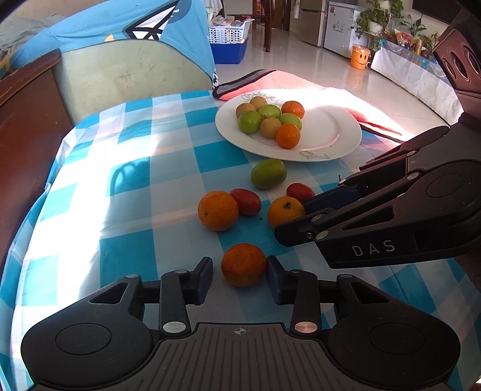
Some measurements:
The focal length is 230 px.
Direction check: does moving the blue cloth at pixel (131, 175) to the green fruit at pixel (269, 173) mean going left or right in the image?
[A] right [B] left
A
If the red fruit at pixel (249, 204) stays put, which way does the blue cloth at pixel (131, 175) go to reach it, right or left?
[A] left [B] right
B
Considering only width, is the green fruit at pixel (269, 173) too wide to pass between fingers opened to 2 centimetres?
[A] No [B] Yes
B
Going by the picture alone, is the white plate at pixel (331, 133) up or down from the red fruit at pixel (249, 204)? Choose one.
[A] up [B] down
A
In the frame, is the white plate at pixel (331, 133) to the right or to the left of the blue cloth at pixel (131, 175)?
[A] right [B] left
A
